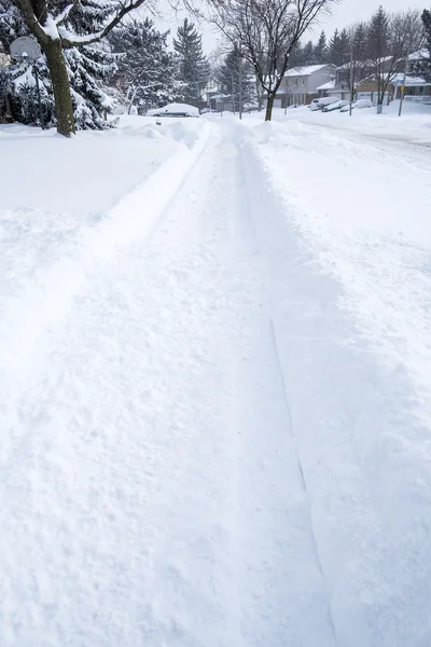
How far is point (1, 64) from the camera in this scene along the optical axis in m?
17.3

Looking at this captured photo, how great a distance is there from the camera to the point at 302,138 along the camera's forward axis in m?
18.9

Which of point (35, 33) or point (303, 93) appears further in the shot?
point (303, 93)

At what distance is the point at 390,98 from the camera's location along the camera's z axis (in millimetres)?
57844

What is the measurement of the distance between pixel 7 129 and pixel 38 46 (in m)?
3.96

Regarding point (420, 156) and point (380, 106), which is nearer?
point (420, 156)

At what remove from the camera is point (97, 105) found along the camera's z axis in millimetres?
19828

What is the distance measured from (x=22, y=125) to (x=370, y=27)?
59549mm

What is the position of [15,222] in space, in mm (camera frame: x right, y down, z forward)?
(-2830, -1427, 5828)

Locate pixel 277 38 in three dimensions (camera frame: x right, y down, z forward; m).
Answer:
(3.66, -16.86, 24.34)

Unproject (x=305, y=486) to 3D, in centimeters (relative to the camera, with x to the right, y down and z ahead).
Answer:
(56, 102, 257)

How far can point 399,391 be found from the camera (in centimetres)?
273

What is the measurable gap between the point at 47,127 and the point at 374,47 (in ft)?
172

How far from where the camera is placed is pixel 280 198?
25.4 feet

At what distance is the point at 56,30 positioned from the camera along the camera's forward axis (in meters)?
12.8

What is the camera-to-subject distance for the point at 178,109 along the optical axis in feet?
131

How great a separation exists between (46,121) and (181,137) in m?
5.96

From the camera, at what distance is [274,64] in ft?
82.0

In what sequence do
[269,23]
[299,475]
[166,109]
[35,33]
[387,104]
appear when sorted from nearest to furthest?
[299,475] → [35,33] → [269,23] → [166,109] → [387,104]

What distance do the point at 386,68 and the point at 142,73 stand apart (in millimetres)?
34736

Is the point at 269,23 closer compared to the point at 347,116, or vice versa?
the point at 269,23

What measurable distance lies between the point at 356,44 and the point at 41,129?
60.3 m

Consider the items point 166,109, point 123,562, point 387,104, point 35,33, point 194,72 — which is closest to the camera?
point 123,562
